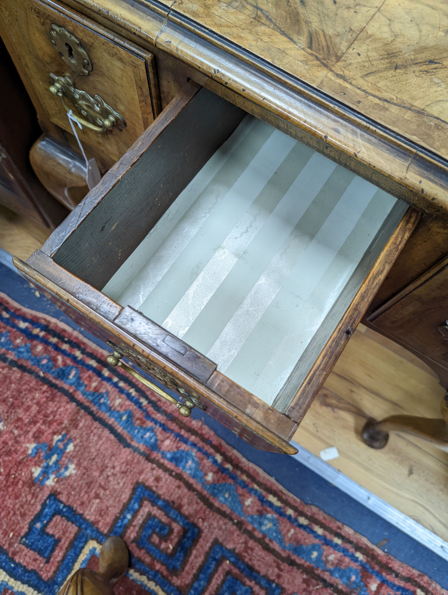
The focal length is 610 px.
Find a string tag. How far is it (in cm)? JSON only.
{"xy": [89, 162], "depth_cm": 78.7}
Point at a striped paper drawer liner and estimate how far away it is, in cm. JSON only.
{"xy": [257, 256], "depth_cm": 65.0}
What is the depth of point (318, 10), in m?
0.533
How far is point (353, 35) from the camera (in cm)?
52.4
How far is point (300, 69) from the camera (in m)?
0.514
